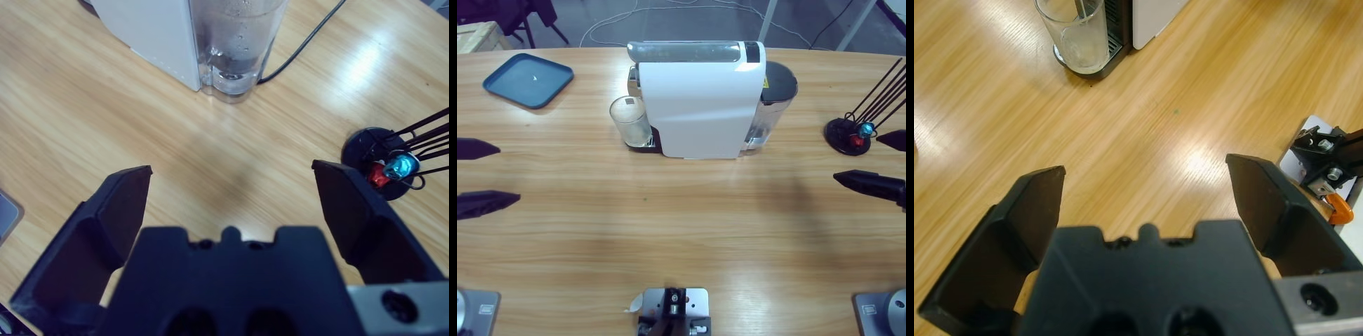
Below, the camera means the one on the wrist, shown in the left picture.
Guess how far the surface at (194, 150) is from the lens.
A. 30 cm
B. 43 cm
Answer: A
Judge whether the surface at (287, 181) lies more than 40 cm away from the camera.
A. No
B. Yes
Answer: A
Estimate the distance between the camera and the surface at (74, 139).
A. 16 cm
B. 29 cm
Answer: B
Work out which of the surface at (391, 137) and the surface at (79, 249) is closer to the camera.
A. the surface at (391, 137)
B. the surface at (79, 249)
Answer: B
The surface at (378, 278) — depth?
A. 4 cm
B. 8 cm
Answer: B
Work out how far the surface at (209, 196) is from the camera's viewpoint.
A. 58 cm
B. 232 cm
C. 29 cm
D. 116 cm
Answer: C
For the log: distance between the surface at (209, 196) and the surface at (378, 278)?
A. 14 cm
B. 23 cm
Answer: B
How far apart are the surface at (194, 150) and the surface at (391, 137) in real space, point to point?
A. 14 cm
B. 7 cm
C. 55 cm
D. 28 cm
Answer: D
